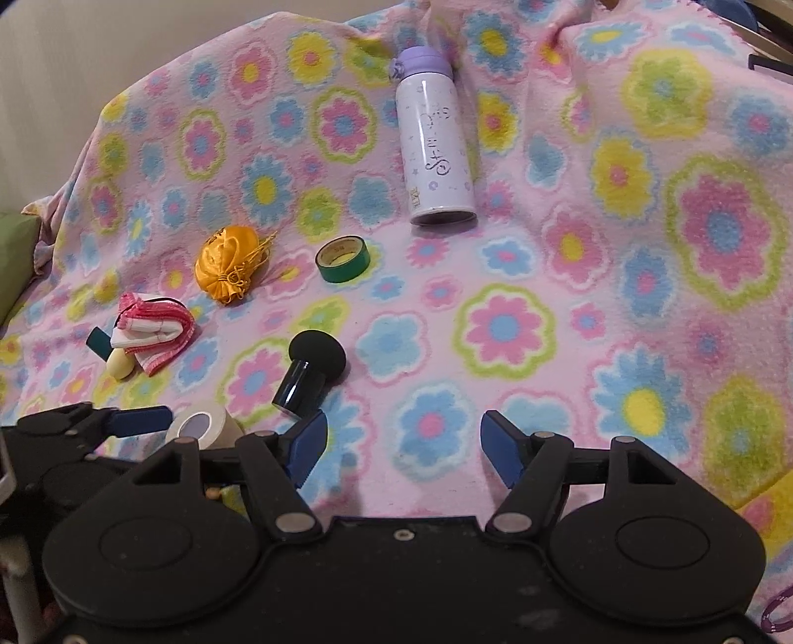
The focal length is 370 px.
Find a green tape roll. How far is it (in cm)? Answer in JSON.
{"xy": [343, 259], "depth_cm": 34.3}
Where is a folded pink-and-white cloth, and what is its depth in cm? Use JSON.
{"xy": [154, 330], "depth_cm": 27.4}
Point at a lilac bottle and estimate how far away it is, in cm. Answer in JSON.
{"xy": [436, 144], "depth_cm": 30.2}
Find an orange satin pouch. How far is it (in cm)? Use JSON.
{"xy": [228, 265], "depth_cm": 32.2}
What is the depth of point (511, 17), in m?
0.24
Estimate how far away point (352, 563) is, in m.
0.05
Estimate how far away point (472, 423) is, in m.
0.19
